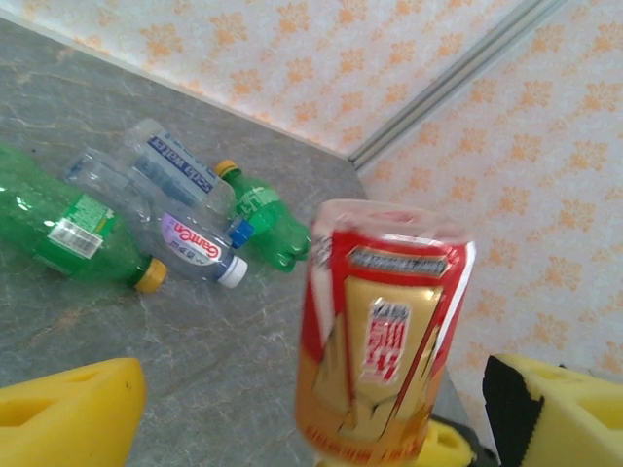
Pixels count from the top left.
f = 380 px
Operator: Drawing a vertical divider line midway between the white cap at (x=235, y=272) and the green bottle at (x=56, y=224), which side of it is the green bottle at (x=56, y=224) on, left or right?
Robot: left
Operator: Copying the photo's arrangement of the green bottle at (x=56, y=224) and the blue cap at (x=240, y=231) onto a shelf, which side would the blue cap at (x=240, y=231) occupy, right or left?
Robot: right
Operator: If a fog effect that thickens with distance were added to this image, which of the blue cap at (x=240, y=231) or the green bottle at (x=56, y=224) would look more washed out?
Robot: the blue cap
